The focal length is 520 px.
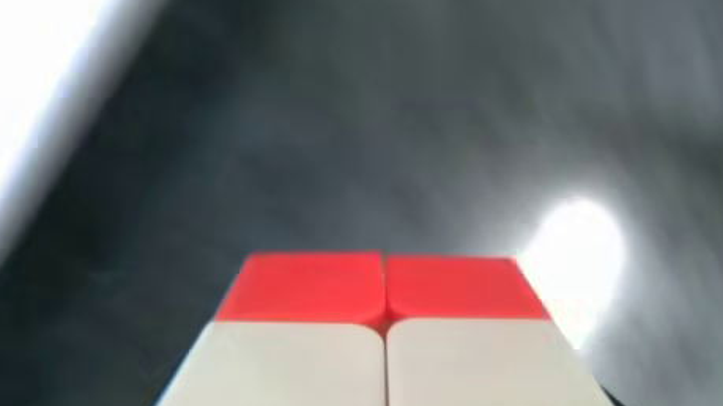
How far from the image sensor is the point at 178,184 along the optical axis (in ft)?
0.880

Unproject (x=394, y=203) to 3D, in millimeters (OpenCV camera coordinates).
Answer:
(17, 0, 264)

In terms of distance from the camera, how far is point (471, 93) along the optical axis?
26.1 cm

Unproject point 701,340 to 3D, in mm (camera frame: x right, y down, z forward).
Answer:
(174, 71, 256)

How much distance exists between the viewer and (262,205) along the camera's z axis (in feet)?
0.874

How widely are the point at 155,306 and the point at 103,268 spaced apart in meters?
0.033

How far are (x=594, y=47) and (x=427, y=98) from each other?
3.55 inches

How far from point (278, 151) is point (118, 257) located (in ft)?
0.321

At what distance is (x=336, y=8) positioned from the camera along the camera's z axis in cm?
26.5

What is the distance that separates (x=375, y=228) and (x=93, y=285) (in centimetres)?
14.7

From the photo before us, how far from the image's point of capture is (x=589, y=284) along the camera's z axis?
0.259 metres

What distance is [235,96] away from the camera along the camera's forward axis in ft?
0.876

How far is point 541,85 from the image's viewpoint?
25.9 centimetres

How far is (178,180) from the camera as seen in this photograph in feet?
0.881

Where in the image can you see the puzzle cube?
(388,370)
